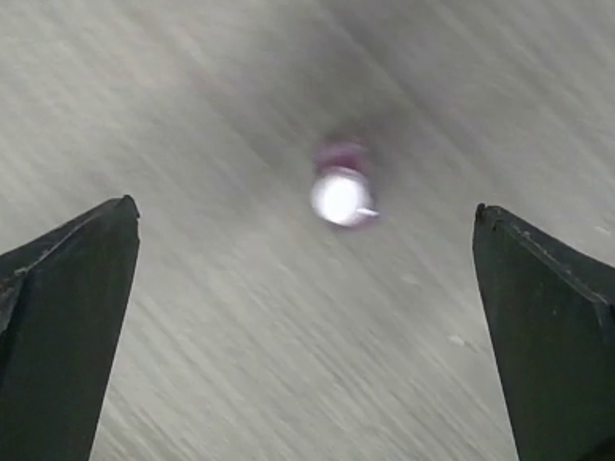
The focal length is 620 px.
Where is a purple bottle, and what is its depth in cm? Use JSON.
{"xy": [341, 190], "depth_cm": 20.3}
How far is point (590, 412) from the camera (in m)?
0.085
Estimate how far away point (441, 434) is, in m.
0.274
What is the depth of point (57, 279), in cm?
10.4
